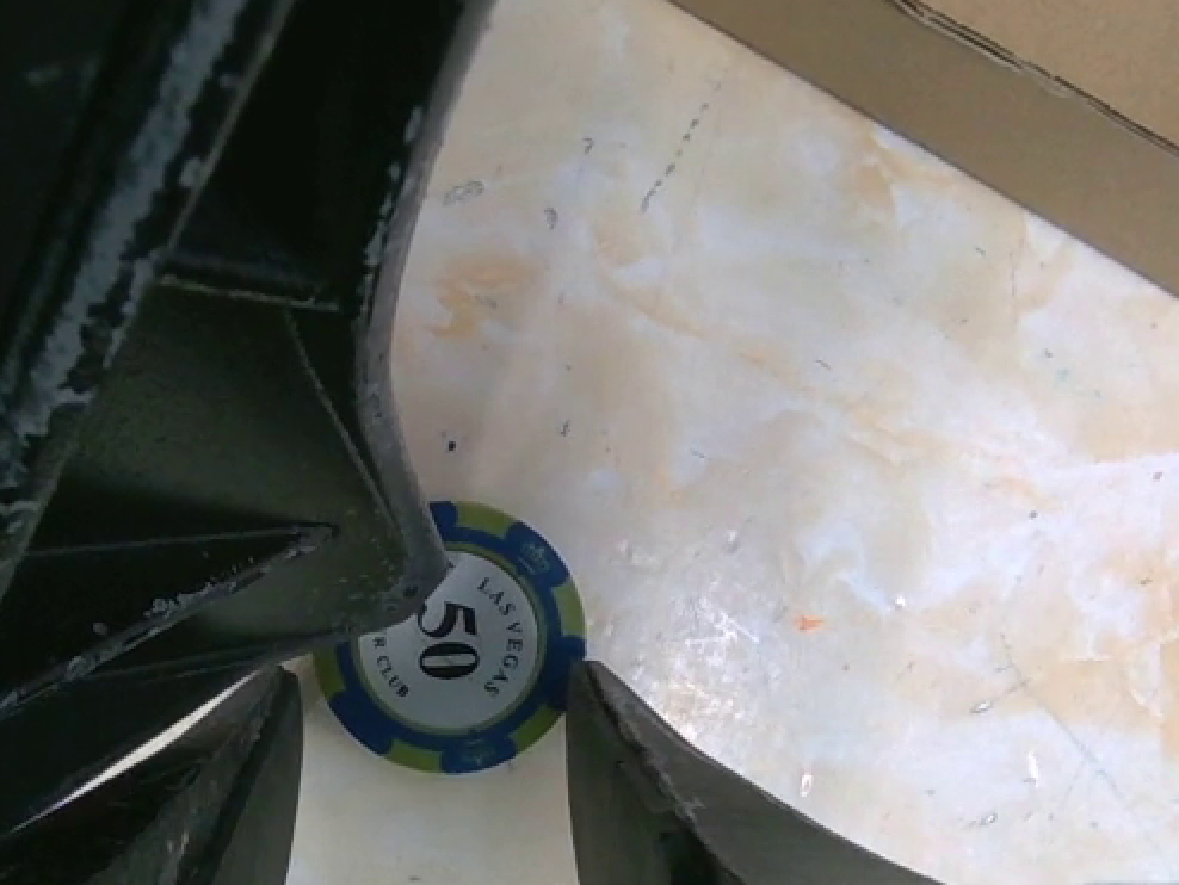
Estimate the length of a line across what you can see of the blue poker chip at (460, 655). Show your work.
Real size ≈ 3.9 cm
Endpoints: (384, 757), (547, 542)
Size in the image = √((547 - 384)² + (757 - 542)²) = 270 px
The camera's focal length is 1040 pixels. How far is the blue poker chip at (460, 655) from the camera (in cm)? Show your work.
Depth = focal length · real size / size in the image = 1040 · 3.9 / 270 = 15.0 cm
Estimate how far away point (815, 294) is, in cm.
15.1
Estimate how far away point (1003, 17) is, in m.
0.148
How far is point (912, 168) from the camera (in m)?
0.151
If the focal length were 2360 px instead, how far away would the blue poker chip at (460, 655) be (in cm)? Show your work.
Depth = focal length · real size / size in the image = 2360 · 3.9 / 270 = 34.1 cm
